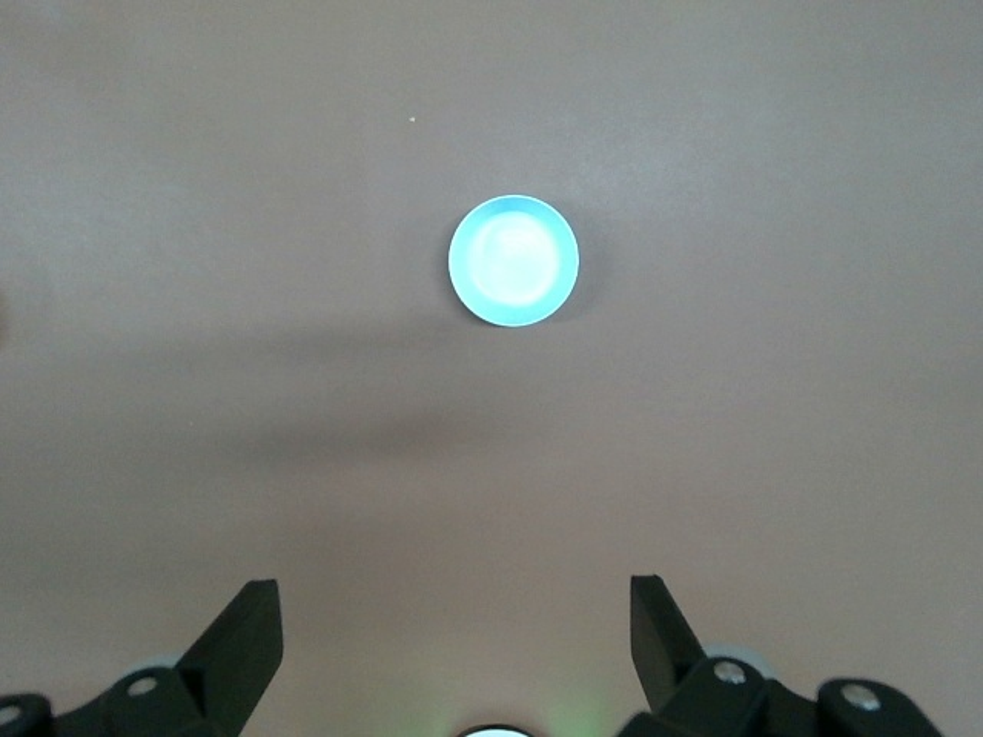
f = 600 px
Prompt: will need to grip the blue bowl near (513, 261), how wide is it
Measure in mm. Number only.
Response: 125

